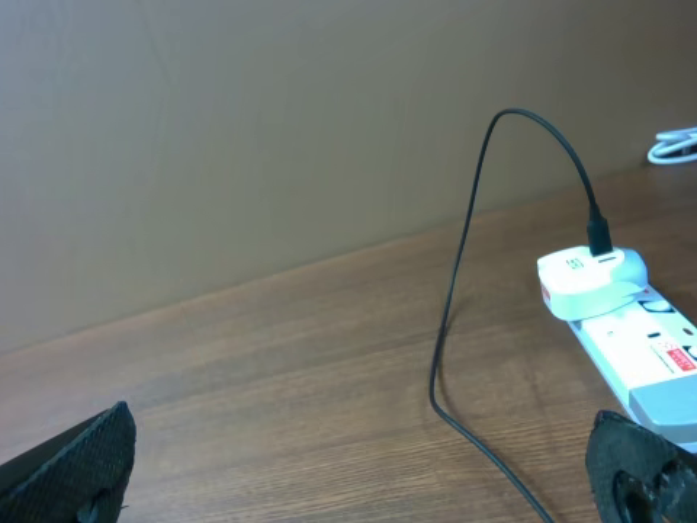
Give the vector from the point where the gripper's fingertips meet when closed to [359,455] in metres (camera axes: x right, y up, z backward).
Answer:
(0.005, -0.101, -0.234)

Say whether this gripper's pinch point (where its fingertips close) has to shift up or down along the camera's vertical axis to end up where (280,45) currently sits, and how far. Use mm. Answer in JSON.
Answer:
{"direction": "up", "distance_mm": 280}

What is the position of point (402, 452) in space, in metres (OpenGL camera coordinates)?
(0.037, -0.130, -0.319)

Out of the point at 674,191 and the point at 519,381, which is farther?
the point at 674,191

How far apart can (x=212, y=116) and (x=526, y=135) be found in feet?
1.259

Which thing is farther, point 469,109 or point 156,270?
point 156,270

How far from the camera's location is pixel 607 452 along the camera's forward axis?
3.41 inches

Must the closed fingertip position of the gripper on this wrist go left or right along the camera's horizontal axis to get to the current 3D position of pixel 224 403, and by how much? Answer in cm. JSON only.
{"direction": "left", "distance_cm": 11.6}

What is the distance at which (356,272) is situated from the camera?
0.582 m

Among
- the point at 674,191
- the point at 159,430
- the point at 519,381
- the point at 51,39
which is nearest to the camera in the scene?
the point at 519,381

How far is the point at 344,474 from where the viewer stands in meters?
0.319

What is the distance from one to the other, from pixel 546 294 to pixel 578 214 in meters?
0.206

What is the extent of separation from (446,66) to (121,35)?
0.372 metres

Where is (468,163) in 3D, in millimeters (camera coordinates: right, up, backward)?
(152, 124, -589)

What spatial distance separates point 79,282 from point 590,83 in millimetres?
729

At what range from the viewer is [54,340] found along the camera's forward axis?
2.372ft

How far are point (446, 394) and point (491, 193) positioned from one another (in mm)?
334

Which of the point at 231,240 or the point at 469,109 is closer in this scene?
the point at 469,109

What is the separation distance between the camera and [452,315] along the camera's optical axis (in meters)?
0.437

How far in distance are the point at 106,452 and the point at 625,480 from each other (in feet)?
0.305

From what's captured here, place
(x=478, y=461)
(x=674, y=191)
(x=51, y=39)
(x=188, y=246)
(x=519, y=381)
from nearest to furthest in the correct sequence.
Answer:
(x=478, y=461), (x=519, y=381), (x=674, y=191), (x=51, y=39), (x=188, y=246)

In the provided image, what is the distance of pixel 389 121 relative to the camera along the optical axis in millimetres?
569

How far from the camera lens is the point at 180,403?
0.461 meters

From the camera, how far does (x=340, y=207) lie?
622mm

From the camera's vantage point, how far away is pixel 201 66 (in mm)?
549

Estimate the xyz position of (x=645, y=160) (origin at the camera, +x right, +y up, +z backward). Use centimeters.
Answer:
(37.4, 12.7, -57.8)

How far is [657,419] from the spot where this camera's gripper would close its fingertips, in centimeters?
23.5
